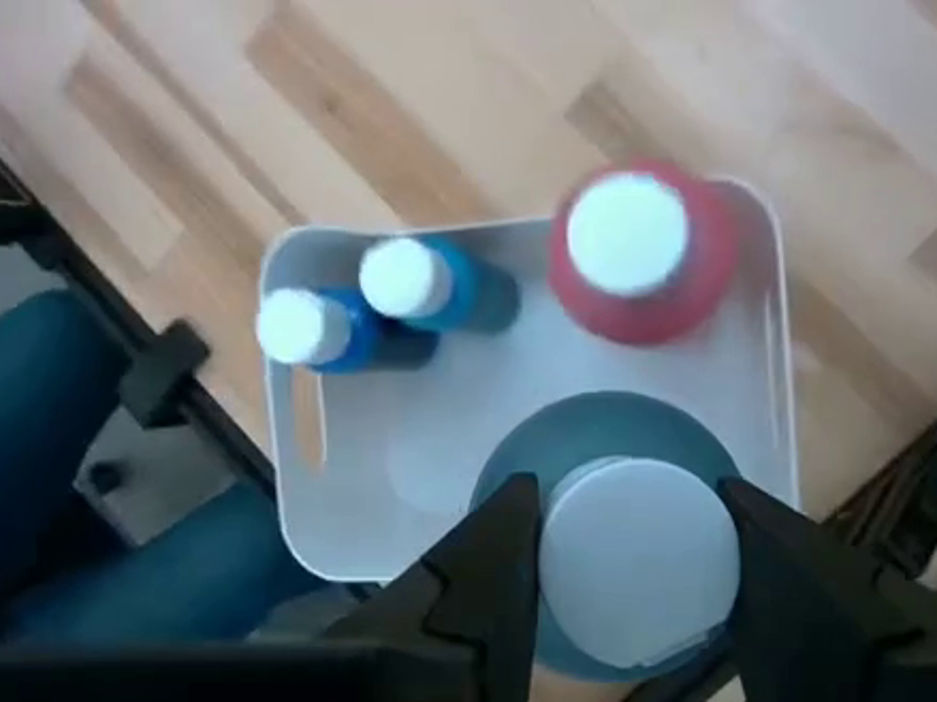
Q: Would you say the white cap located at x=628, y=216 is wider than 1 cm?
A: yes
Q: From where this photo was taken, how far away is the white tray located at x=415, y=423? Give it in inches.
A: 13.7 in
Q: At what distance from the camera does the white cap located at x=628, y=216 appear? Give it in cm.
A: 15.4 cm
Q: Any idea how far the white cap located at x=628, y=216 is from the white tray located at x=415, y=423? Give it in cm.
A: 22.1 cm
